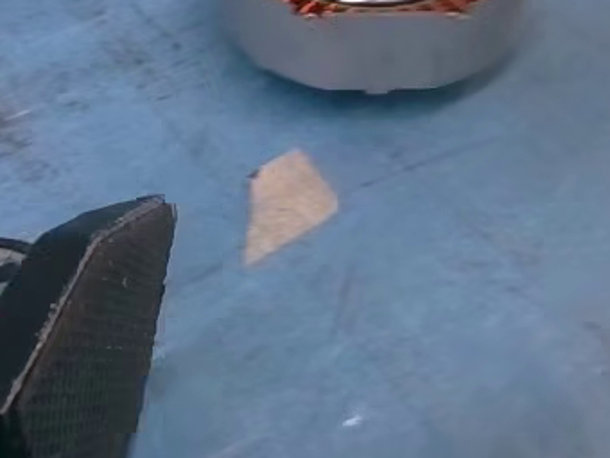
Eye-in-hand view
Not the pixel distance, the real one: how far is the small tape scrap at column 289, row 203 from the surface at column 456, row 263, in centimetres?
4.3cm
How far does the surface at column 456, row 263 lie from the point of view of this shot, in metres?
0.161m
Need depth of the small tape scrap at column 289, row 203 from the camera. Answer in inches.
6.8in
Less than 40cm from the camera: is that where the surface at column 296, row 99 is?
yes
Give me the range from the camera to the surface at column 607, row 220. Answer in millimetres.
166mm
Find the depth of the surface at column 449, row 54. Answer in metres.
0.174m
